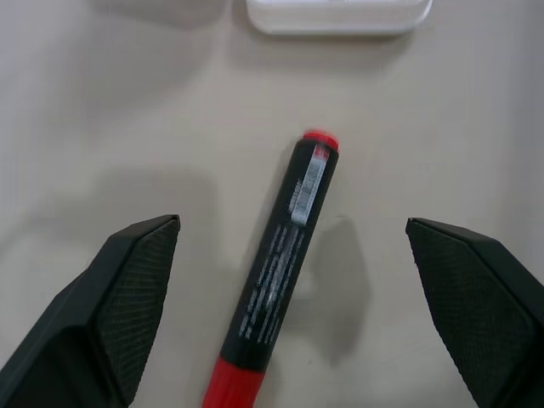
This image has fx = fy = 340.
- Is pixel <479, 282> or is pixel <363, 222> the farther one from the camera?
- Pixel <363, 222>
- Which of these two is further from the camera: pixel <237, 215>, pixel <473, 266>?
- Pixel <237, 215>
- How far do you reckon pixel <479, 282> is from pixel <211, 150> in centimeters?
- 11.1 centimetres
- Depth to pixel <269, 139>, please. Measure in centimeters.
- 14.5 centimetres
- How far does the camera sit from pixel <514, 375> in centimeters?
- 6.0 centimetres
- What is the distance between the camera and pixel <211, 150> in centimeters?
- 14.6 centimetres
